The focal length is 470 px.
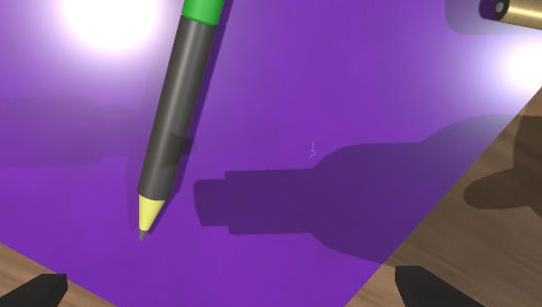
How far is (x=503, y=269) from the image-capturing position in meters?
0.225

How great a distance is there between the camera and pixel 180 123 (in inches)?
7.31

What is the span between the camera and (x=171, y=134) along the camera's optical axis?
0.610 feet

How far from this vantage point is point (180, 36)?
17.6 centimetres

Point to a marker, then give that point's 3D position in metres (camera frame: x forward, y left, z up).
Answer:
[177,102], at (0.182, 0.036, 0.020)

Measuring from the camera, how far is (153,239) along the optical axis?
0.707 feet

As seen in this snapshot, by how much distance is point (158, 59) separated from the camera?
0.625 feet
